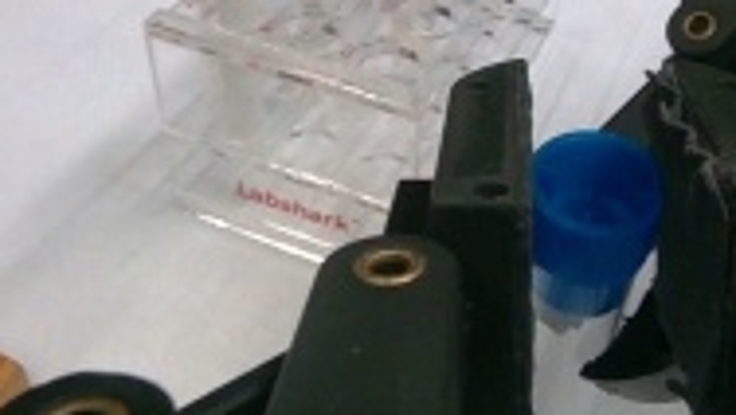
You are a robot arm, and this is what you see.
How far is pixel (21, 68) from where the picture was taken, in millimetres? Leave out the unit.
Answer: 332
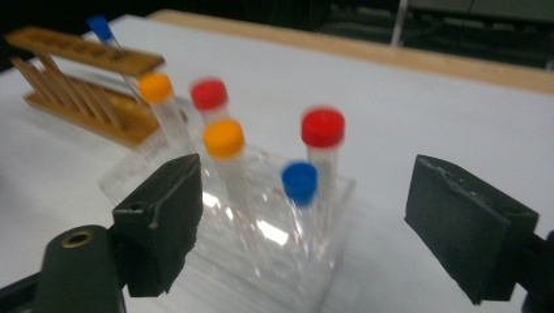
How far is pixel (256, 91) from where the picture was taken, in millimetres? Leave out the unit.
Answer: 380
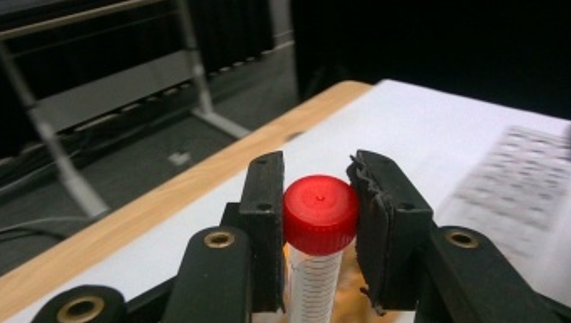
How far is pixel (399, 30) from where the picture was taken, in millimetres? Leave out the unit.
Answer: 1249
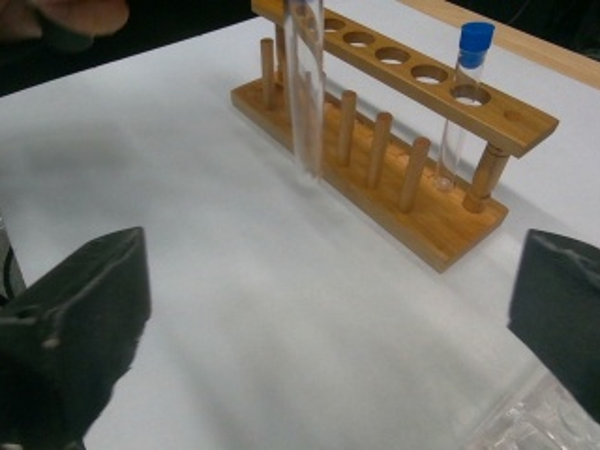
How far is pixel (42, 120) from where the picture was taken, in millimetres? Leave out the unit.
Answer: 364
